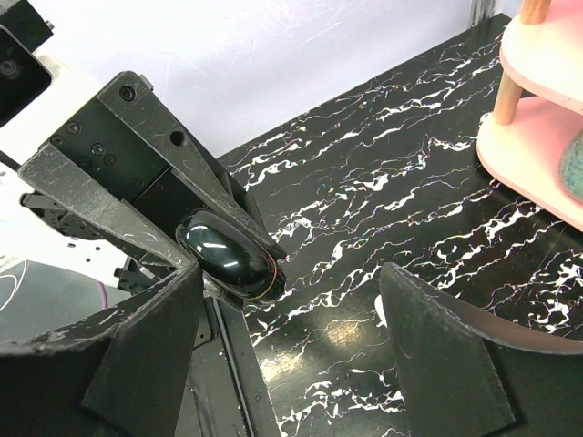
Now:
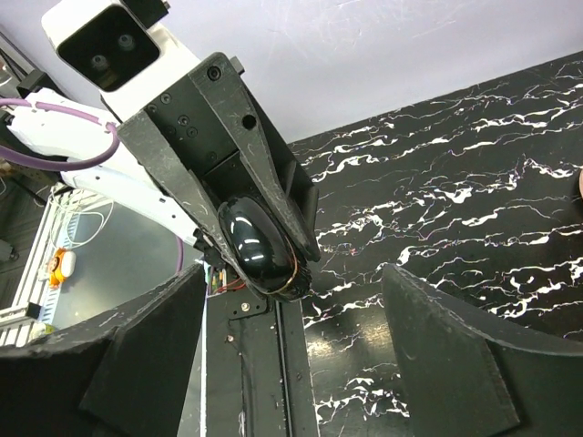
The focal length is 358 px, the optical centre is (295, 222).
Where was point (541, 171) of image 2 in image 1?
[444, 147]
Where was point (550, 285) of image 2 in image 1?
[472, 250]
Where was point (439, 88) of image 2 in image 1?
[341, 86]
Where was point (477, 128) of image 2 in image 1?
[382, 118]
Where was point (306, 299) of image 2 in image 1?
[250, 316]
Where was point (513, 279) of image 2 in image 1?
[439, 252]
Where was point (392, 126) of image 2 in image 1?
[304, 128]
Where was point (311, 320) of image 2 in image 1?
[259, 336]
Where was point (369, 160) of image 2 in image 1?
[288, 165]
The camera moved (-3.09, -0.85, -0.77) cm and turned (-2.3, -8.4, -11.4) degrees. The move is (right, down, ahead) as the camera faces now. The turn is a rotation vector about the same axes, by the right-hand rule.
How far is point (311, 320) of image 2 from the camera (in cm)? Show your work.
Same point in image 1: (259, 336)
Lens distortion: small
Without the rotation = (259, 336) rotated by (2.3, 8.4, 11.4) degrees = (291, 316)
Parallax in x = 291 - 311 = -20 px
Pixels from centre = 291 - 295 = -4 px
Depth = (focal length * move right - pixels from centre * move ahead) / parallax = (358 * (-3.09) - (-4) * (-0.77)) / (-20) = (-1106.22 - 3.08) / (-20) = -1109.3 / (-20) = 55.5 cm
